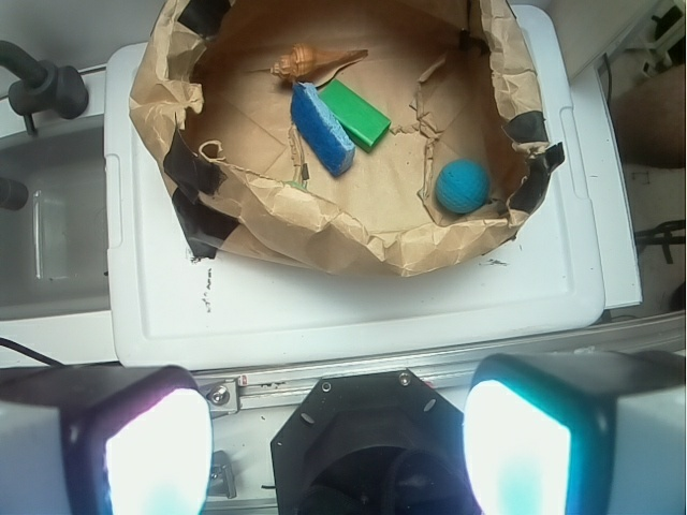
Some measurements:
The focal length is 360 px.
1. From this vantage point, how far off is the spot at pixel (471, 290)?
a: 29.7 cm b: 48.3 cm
a
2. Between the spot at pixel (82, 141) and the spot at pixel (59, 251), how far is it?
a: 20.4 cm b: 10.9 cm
b
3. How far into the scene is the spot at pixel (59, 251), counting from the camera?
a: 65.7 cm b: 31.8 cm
b
